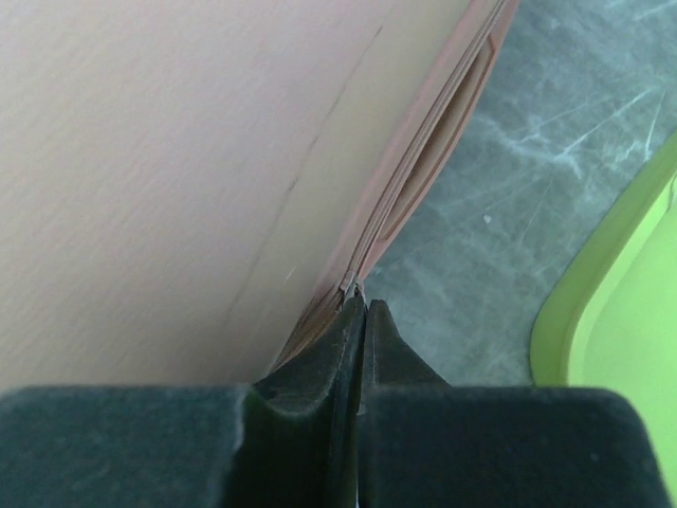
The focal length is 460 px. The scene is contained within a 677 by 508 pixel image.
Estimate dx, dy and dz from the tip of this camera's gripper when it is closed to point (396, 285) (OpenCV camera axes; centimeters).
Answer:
(2.6, 0.1, 13.0)

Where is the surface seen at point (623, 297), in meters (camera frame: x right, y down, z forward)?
(0.198, 0.031, 0.299)

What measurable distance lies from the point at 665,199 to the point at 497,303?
0.370 ft

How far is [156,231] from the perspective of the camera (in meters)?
0.226

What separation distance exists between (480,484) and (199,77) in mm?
236

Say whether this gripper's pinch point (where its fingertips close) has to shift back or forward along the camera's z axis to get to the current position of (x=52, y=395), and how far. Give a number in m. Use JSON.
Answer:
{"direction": "back", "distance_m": 0.114}

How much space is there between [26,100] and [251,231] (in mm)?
113

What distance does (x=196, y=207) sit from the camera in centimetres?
22.8

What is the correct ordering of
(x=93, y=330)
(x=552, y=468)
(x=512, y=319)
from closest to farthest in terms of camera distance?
(x=552, y=468) → (x=93, y=330) → (x=512, y=319)

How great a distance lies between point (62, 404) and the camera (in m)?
0.035

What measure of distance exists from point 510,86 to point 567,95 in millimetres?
45

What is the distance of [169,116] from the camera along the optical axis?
0.744 ft

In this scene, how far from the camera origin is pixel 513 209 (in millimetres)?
294

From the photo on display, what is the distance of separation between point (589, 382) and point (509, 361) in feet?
0.198

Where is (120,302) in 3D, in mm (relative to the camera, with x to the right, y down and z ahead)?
(-100, 22, 223)

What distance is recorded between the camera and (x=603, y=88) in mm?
309

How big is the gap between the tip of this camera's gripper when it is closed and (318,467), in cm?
9.7

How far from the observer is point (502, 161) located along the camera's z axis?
0.294 m

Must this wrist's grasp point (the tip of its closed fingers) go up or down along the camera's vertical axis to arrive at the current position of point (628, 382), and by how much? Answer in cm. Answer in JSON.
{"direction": "down", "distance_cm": 7.1}

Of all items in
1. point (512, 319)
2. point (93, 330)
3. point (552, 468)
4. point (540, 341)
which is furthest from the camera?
point (512, 319)

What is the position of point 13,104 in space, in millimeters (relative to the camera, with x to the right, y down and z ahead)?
(-143, -66, 217)

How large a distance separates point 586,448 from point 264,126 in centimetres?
22.3

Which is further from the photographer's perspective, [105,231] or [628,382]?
[628,382]

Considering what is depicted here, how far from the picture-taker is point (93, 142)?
0.729ft

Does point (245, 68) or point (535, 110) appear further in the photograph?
point (535, 110)

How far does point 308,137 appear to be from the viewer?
23.4 cm

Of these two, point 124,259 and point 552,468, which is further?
point 124,259
